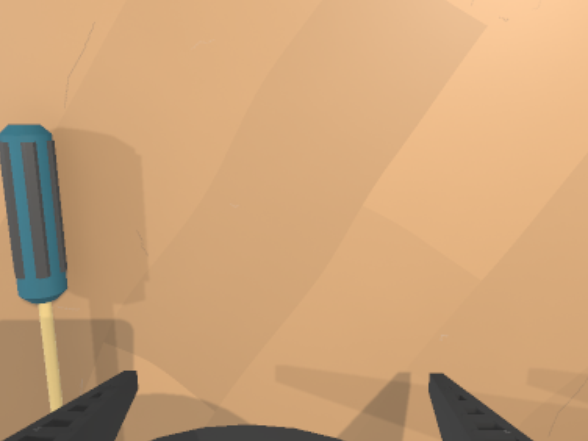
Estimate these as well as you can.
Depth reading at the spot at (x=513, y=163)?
15.2 centimetres
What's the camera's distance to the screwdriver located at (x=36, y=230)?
15.6 centimetres
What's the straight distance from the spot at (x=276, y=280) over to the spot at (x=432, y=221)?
5.8 centimetres
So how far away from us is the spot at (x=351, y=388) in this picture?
17.6 centimetres
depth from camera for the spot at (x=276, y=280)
16.9 centimetres
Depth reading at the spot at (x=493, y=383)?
17.1 centimetres
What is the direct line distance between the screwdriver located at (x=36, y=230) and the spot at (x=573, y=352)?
18.6 centimetres
